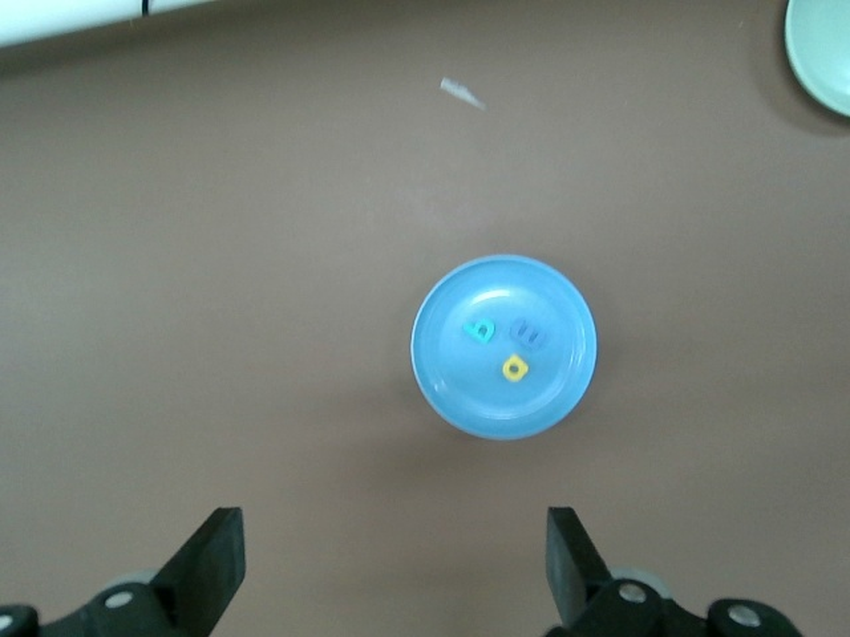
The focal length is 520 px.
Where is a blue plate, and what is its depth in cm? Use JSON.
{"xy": [502, 341], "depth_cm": 56.7}
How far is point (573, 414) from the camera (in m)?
0.575
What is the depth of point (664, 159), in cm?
54.3
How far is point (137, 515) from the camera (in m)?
0.619
